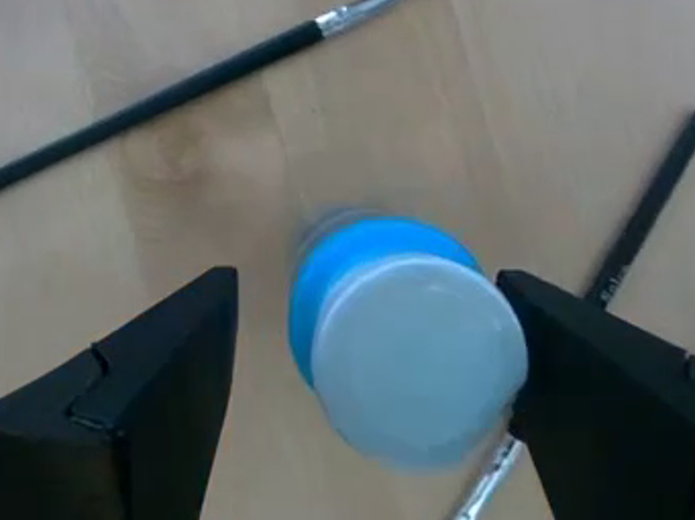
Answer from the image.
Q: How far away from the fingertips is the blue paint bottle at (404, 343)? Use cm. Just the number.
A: 2.7
